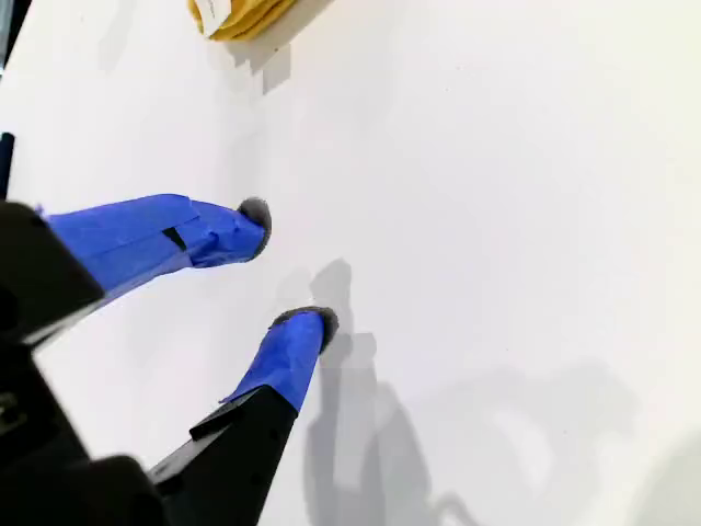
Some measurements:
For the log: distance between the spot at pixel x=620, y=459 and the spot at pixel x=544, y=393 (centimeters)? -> Straight line: 2.1 centimeters.
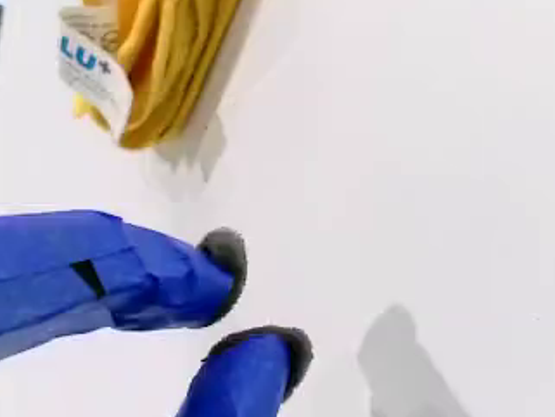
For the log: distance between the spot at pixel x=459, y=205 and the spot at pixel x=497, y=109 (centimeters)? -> Straight line: 2.0 centimeters.
